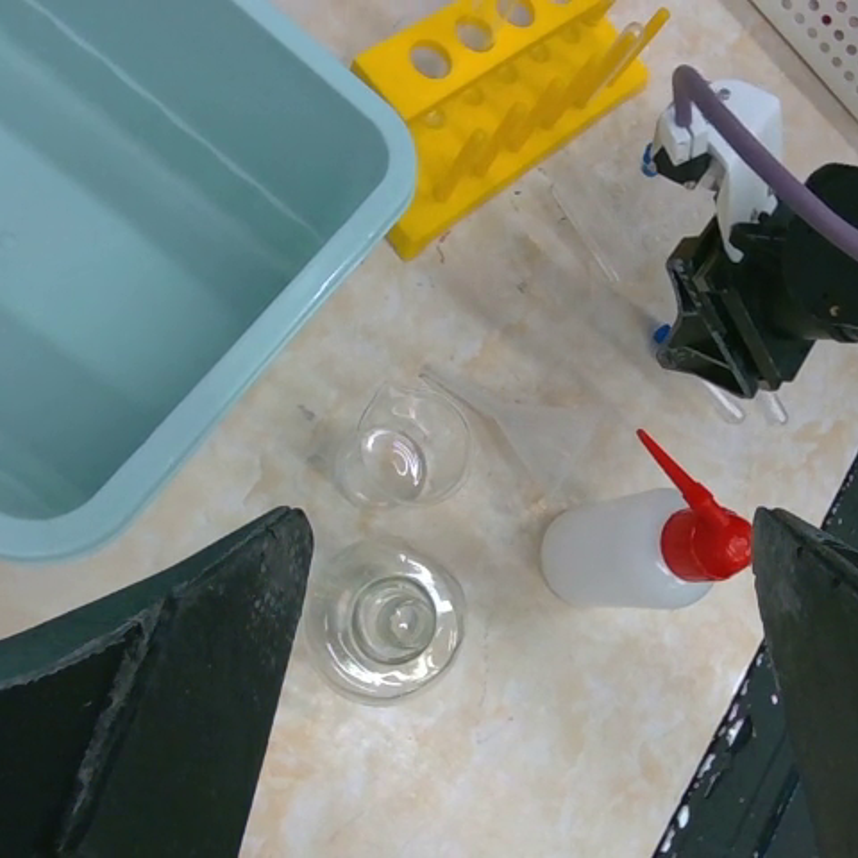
Q1. If the gripper swept sideways toward the squeeze bottle @ (639,549), which of its sides, left or right, would the gripper reach last, as seen from the camera?
[A] left
[B] right
A1. B

Q2. Swinging the camera left or right would put the squeeze bottle @ (639,549) farther from the centre of view. Which is it?
[A] left
[B] right
A2. A

